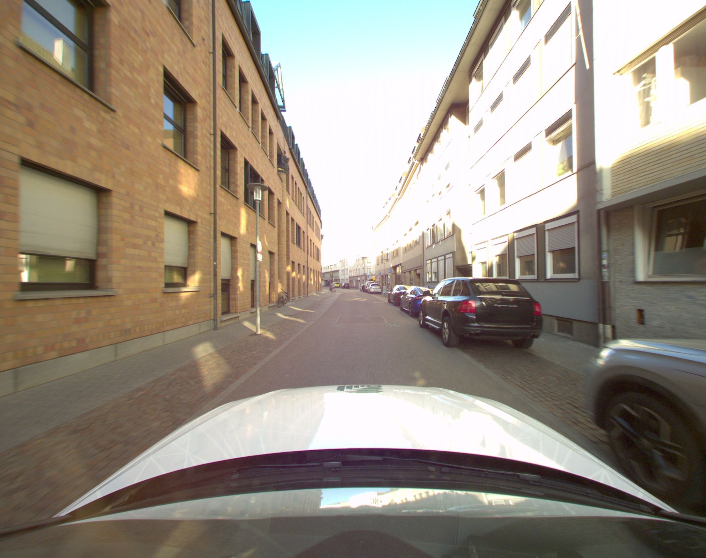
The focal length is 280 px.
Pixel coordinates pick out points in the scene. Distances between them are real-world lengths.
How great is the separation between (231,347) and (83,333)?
8.85 ft

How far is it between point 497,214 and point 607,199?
5285 mm

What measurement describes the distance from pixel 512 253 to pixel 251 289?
11.2 metres

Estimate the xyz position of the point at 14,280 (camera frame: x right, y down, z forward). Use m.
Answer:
(-4.98, 0.02, 4.13)

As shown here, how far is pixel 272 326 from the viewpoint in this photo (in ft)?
33.7

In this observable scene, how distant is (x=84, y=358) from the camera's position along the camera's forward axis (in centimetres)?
514

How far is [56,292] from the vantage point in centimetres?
488

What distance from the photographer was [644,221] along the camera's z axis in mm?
5527

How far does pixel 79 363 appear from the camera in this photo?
5034 mm

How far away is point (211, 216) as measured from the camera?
9611 millimetres

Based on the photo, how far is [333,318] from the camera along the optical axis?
39.3ft

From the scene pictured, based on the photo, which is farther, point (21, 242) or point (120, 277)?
point (120, 277)

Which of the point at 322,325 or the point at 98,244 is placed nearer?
the point at 98,244

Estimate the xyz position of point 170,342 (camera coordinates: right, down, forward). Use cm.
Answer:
(-486, 167, 740)

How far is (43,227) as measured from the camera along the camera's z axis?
475cm

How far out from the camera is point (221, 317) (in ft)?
34.1

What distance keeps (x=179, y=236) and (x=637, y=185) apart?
1104 centimetres

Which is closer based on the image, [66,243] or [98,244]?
[66,243]

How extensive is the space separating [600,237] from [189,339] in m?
10.6

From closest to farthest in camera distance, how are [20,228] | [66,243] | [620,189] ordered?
[20,228] → [66,243] → [620,189]

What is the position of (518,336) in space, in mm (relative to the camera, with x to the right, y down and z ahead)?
(3627, 1236, 6024)

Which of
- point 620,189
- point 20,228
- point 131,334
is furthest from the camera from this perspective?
point 131,334

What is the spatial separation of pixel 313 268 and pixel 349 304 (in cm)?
2100
